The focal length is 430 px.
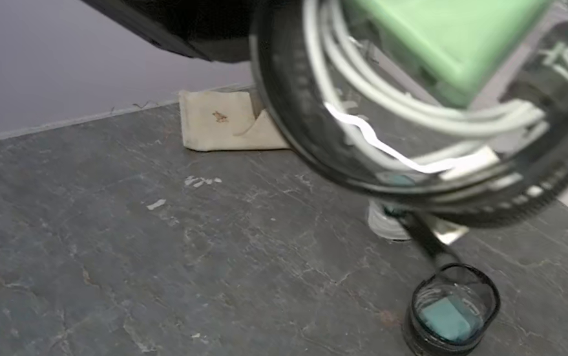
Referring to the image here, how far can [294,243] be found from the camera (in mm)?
498

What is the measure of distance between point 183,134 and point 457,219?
55.2 centimetres

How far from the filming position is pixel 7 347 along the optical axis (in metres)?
0.408

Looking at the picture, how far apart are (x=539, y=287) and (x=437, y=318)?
0.175m

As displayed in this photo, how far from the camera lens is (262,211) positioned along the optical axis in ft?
1.738

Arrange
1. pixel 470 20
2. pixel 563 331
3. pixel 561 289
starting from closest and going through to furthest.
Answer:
pixel 470 20 < pixel 563 331 < pixel 561 289

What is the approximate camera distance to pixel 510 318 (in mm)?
436

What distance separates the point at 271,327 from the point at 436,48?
0.378 m

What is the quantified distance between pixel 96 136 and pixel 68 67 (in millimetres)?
86

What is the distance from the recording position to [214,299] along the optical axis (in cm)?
44.3

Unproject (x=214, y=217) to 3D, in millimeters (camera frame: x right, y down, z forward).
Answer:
(-67, 39, 518)

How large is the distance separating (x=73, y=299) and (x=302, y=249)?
0.650ft

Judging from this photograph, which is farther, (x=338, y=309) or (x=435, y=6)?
(x=338, y=309)

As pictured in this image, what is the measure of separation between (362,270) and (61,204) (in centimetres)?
30.5

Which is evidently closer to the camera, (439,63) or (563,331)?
(439,63)

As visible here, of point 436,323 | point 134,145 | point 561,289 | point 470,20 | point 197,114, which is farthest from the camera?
point 197,114

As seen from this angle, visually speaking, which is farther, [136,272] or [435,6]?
[136,272]

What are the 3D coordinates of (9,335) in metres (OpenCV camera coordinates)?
(-0.197, 0.111, 0.415)

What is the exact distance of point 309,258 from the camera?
0.483 metres

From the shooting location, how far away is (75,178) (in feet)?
1.792

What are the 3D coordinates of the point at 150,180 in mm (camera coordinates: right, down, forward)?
(-138, 1, 553)

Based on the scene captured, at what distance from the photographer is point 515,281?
473mm

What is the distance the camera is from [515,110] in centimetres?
7.2
